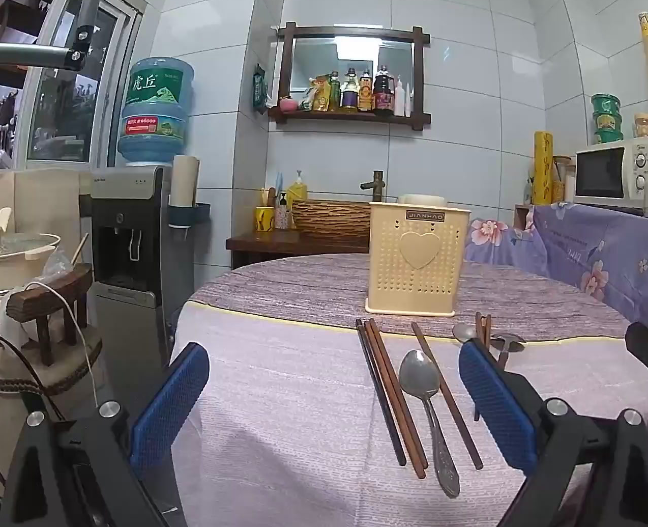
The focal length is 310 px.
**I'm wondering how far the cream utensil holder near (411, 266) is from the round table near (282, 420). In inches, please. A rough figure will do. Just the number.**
11

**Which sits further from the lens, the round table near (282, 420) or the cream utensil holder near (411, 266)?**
cream utensil holder

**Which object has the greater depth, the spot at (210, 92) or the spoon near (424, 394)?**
spot at (210, 92)

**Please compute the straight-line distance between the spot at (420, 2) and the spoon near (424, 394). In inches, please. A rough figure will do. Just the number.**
72

